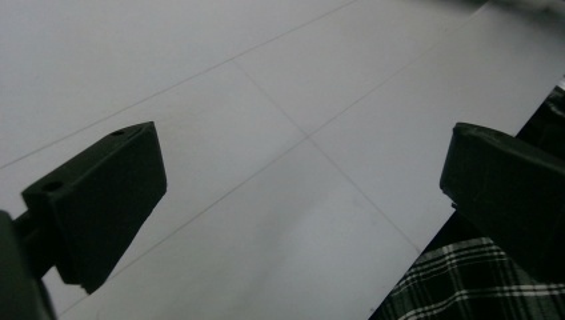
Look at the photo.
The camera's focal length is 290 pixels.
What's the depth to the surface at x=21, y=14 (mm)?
221 millimetres
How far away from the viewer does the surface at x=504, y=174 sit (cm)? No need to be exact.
7 centimetres
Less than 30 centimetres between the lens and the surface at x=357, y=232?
Yes
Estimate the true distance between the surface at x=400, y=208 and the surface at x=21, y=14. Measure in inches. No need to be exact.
12 inches
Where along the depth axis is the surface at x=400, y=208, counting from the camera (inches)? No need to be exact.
8 inches
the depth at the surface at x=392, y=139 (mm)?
225 millimetres
